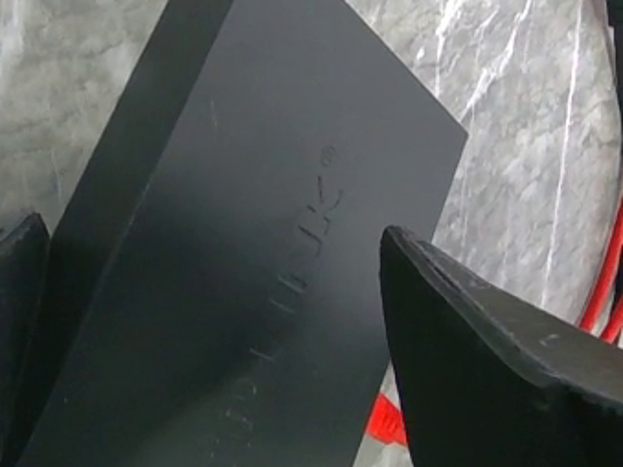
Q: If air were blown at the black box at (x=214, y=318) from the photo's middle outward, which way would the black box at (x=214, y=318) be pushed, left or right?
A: left
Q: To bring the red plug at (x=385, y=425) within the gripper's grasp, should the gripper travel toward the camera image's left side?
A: no
